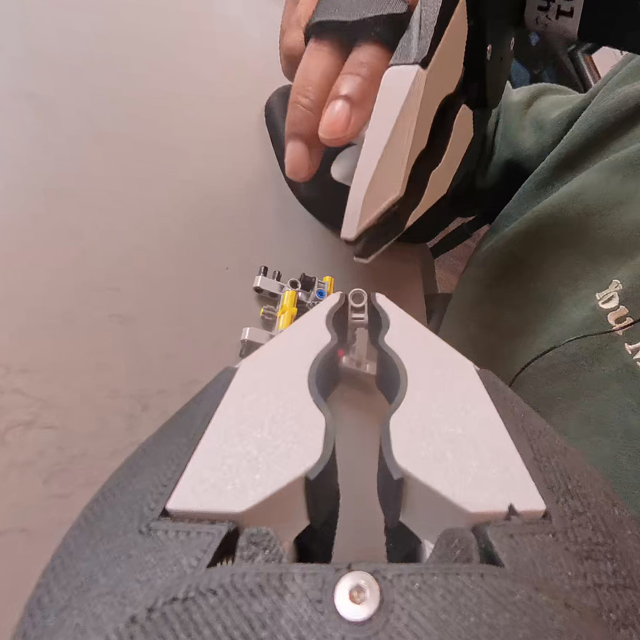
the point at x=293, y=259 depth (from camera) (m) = 0.256
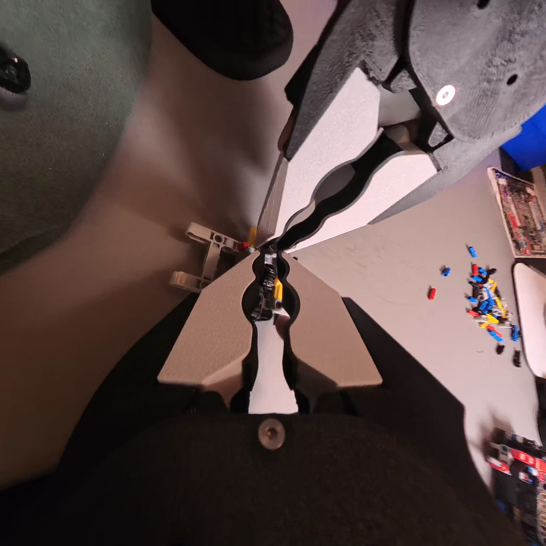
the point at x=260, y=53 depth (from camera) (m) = 0.207
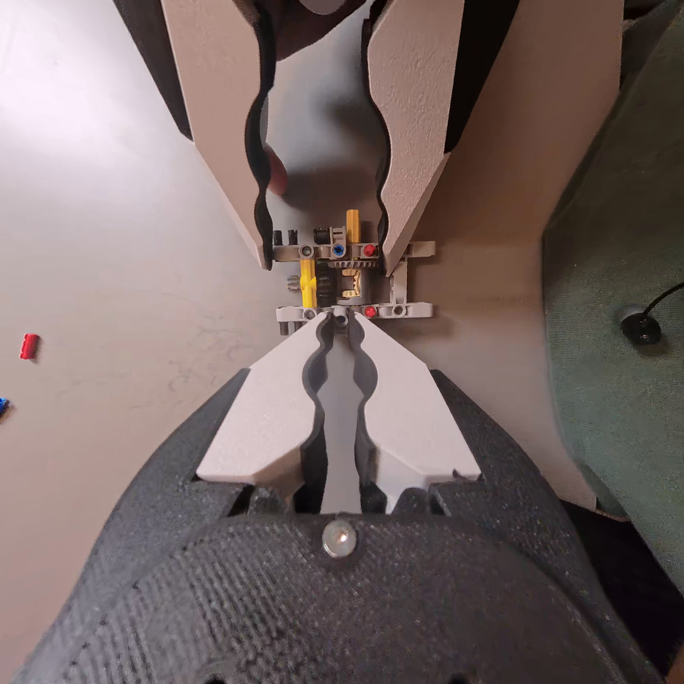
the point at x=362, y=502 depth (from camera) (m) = 0.191
